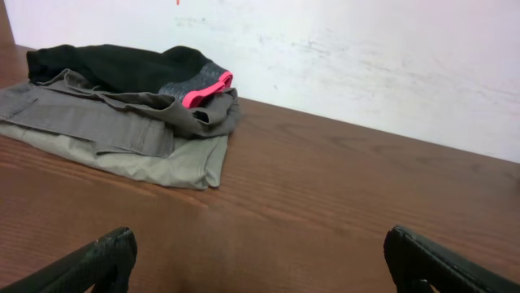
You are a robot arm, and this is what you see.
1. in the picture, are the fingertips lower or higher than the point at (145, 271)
Higher.
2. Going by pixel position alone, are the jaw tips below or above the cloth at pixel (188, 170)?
Below.
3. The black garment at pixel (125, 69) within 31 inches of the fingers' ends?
Yes.
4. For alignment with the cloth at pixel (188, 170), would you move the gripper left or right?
Left.
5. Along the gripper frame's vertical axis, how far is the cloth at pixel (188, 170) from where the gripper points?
Down by 90 millimeters.
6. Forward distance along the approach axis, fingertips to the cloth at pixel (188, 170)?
Around 197 millimeters.
